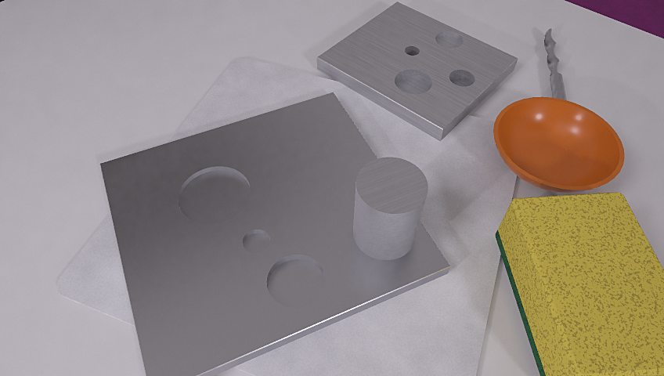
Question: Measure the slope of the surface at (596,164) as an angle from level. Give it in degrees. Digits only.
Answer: 45

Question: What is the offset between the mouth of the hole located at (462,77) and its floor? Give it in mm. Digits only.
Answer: 11

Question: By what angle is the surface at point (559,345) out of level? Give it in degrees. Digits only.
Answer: 89

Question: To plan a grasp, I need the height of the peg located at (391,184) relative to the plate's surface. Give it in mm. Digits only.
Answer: 50

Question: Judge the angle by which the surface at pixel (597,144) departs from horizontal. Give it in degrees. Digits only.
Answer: 53

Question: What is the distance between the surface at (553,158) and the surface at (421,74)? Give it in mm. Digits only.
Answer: 124

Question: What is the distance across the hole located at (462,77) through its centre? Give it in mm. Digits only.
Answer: 21

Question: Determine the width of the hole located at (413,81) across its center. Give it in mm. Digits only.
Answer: 30

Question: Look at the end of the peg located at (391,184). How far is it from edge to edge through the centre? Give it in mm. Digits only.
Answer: 40

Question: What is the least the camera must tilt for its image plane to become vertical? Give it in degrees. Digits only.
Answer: 53

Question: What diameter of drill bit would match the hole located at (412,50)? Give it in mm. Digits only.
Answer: 13

